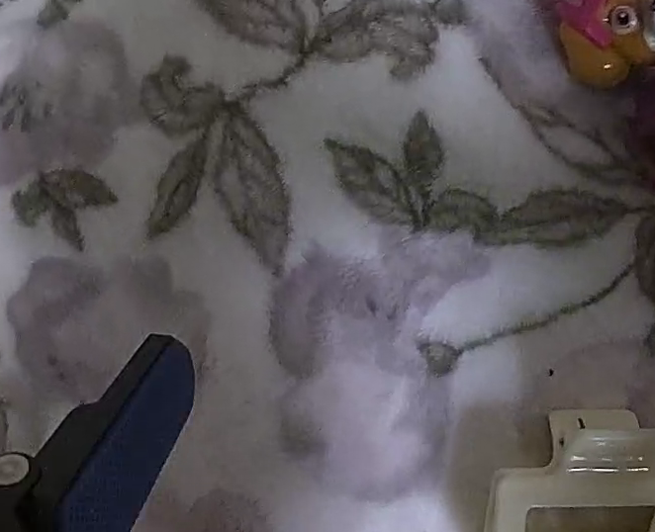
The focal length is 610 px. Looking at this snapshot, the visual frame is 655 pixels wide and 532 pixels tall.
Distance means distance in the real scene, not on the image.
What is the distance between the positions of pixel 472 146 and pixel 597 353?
0.203 feet

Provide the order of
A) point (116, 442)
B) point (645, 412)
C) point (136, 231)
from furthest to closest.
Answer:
1. point (136, 231)
2. point (645, 412)
3. point (116, 442)

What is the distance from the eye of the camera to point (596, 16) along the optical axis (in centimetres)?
12.8

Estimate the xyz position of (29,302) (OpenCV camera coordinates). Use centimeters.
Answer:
(-8.8, 1.3, 16.3)

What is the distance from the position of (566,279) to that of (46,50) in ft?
0.555

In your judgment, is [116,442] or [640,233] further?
[640,233]

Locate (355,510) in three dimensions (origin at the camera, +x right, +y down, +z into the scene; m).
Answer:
(0.005, 0.062, 0.145)

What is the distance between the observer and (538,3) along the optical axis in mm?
152

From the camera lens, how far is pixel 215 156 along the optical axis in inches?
6.28

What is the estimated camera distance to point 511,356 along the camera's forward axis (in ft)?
0.472

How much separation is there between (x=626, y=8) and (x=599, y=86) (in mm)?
25

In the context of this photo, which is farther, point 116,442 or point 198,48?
point 198,48

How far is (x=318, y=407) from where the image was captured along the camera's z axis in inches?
5.86

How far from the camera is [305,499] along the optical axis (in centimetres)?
14.7

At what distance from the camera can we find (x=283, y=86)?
0.159 meters

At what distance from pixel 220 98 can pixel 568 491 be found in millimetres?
132

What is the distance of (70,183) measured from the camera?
6.50 inches

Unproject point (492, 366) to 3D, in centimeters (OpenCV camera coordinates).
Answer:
(3.9, 2.5, 14.4)

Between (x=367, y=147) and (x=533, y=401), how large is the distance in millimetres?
77

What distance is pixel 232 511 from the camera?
149 millimetres

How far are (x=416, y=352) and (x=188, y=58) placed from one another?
102mm

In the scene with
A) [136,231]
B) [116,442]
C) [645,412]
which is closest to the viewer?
[116,442]
